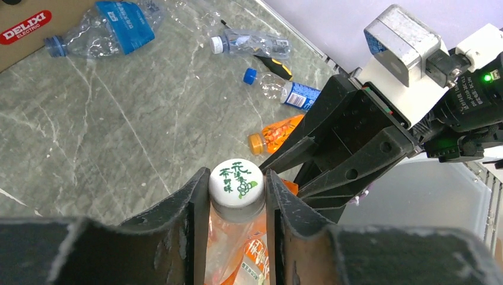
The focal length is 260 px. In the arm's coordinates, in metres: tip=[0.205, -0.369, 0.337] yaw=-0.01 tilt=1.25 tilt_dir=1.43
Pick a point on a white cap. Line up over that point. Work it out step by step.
White cap: pixel (236, 177)
Spot straight below the gripper: (240, 174)
Gap right in the image ≈ -0.008 m
Gap up in the image ≈ -0.006 m
Image right, in the arm's axes = (cos(yaw), sin(yaw)) = (cos(-0.01), sin(-0.01)) = (1.000, -0.010)
Image up, in the arm's axes = (-sin(yaw), cos(yaw)) = (0.010, 1.000)
Move = gap right × image right + gap up × image up = -0.008 × (1.000, -0.010) + (-0.006) × (0.010, 1.000) = (-0.008, -0.006) m
New position = tip + move = (0.205, -0.369) + (-0.008, -0.006) = (0.197, -0.375) m
Length of the move = √((-0.008)² + (-0.006)²) = 0.010 m
Lined up to begin with (within 0.02 m)? 0.010 < 0.02, so yes
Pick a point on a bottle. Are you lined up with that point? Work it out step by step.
Bottle: pixel (298, 95)
Spot straight below the gripper: (240, 174)
Gap right in the image ≈ 0.202 m
Gap up in the image ≈ 0.232 m
Image right, in the arm's axes = (cos(yaw), sin(yaw)) = (cos(-0.01), sin(-0.01)) = (1.000, -0.010)
Image up, in the arm's axes = (-sin(yaw), cos(yaw)) = (0.010, 1.000)
Move = gap right × image right + gap up × image up = 0.202 × (1.000, -0.010) + 0.232 × (0.010, 1.000) = (0.204, 0.230) m
New position = tip + move = (0.205, -0.369) + (0.204, 0.230) = (0.409, -0.139) m
Length of the move = √(0.204² + 0.230²) = 0.307 m
Lined up (within 0.02 m)? 0.307 ≥ 0.02, so no
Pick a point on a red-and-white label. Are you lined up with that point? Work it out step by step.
Red-and-white label: pixel (13, 34)
Spot straight below the gripper: (240, 174)
Gap right in the image ≈ -0.256 m
Gap up in the image ≈ 0.224 m
Image right, in the arm's axes = (cos(yaw), sin(yaw)) = (cos(-0.01), sin(-0.01)) = (1.000, -0.010)
Image up, in the arm's axes = (-sin(yaw), cos(yaw)) = (0.010, 1.000)
Move = gap right × image right + gap up × image up = -0.256 × (1.000, -0.010) + 0.224 × (0.010, 1.000) = (-0.254, 0.227) m
New position = tip + move = (0.205, -0.369) + (-0.254, 0.227) = (-0.049, -0.142) m
Length of the move = √((-0.254)² + 0.227²) = 0.341 m
Lined up (within 0.02 m)? 0.341 ≥ 0.02, so no
